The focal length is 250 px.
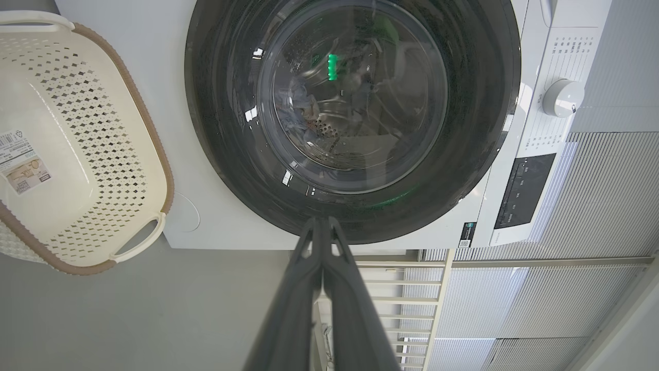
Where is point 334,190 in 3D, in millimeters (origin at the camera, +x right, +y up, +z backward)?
(12, -19, -446)

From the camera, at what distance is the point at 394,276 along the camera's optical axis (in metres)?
1.53

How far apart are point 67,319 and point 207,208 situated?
267 millimetres

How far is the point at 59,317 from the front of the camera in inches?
14.11

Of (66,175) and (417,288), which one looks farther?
(417,288)

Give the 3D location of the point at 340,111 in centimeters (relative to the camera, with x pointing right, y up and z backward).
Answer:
(2.1, 11.4, -41.6)

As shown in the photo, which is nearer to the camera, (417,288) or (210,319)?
(210,319)

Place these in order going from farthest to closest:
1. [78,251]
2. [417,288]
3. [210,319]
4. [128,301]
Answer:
[417,288], [210,319], [128,301], [78,251]

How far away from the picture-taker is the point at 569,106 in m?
0.32

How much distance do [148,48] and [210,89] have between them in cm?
12.5

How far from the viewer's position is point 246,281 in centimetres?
101.2

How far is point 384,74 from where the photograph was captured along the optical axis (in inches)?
15.08

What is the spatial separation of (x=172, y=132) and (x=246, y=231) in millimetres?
233

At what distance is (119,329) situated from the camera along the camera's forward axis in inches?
18.13

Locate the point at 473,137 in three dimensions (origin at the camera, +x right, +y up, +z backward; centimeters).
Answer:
(20.6, 6.1, -35.3)

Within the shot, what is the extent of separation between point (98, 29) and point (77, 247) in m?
0.32

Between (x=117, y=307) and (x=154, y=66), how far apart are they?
1.451ft

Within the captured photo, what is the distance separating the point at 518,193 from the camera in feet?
1.35

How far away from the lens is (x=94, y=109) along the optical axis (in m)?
0.38

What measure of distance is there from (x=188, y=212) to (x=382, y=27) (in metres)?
0.49

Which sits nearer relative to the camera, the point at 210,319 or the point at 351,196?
the point at 351,196

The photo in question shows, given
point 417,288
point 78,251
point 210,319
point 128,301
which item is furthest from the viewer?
point 417,288

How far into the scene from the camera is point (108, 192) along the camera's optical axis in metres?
0.43
